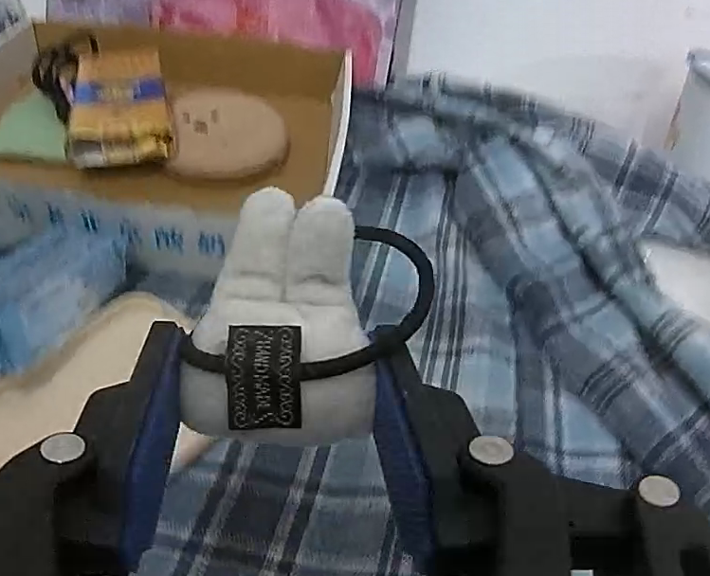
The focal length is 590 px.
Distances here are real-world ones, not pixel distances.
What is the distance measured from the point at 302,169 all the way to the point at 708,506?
0.27 meters

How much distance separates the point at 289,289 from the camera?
0.12 meters

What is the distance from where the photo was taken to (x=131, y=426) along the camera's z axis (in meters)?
0.08

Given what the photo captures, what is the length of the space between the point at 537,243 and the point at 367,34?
0.629 ft

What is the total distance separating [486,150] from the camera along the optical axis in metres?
0.31

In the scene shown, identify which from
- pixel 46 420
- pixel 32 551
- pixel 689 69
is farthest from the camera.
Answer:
pixel 689 69

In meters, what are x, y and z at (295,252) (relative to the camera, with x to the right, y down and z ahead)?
(-0.012, -0.007, 0.118)

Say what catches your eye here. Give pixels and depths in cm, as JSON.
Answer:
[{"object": "small grey plush bunny", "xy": [281, 305], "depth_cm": 11.6}, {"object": "blue tissue pack", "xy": [24, 305], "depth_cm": 18.0}, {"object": "plaid cloth", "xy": [554, 315], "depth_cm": 25.5}, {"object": "box", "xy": [336, 134], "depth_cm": 30.1}]

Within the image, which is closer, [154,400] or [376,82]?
[154,400]

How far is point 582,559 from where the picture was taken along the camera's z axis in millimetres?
76

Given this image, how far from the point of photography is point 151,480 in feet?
0.28

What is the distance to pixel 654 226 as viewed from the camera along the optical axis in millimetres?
321

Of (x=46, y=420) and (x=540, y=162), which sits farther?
(x=540, y=162)

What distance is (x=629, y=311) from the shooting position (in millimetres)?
254

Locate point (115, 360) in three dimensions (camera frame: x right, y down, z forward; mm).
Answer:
(-89, 30, 206)

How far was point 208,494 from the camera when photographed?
0.605 feet

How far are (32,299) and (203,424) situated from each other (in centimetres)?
11.1

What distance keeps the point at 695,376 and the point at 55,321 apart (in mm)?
258
